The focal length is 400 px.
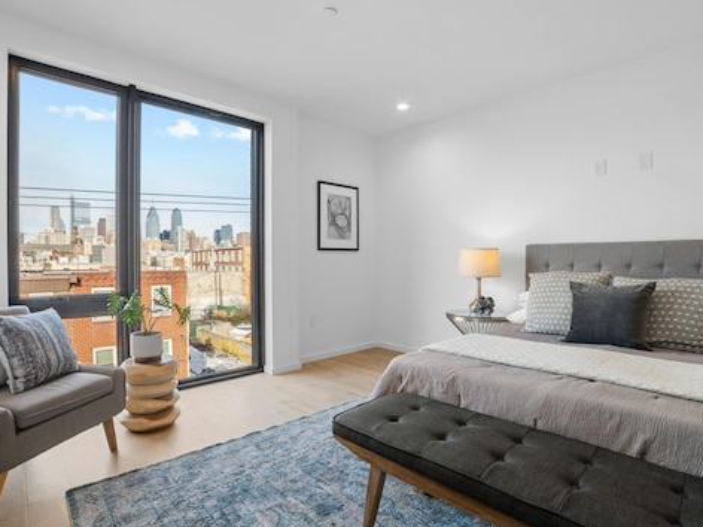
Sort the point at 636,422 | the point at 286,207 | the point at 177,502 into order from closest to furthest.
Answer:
the point at 636,422, the point at 177,502, the point at 286,207

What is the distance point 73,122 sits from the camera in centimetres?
279

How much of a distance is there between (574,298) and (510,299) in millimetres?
1288

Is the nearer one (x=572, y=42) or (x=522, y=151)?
(x=572, y=42)

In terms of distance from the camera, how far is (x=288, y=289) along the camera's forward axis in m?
3.91

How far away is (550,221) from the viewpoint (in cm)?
362

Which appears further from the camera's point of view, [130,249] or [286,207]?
[286,207]

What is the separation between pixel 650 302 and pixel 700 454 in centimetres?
136

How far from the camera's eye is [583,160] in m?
3.43

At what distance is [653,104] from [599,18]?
0.91 metres

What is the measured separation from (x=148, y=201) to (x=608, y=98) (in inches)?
150

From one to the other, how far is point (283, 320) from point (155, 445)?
1678mm

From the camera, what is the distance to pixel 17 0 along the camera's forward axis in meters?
2.24

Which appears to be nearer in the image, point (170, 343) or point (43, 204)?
point (43, 204)

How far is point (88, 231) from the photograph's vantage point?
2865 mm

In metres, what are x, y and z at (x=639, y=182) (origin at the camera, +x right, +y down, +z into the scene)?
(2.21, -0.63, 3.16)

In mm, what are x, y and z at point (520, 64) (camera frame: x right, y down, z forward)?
(1334, -1580, 3192)

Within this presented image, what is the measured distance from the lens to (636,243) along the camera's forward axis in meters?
3.10

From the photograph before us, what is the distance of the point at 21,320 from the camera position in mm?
1987

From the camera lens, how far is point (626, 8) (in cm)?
249

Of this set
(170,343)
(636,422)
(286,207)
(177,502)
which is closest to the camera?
(636,422)

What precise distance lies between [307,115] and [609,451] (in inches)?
152

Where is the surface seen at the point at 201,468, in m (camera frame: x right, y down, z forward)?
(-0.80, 1.08, 2.11)
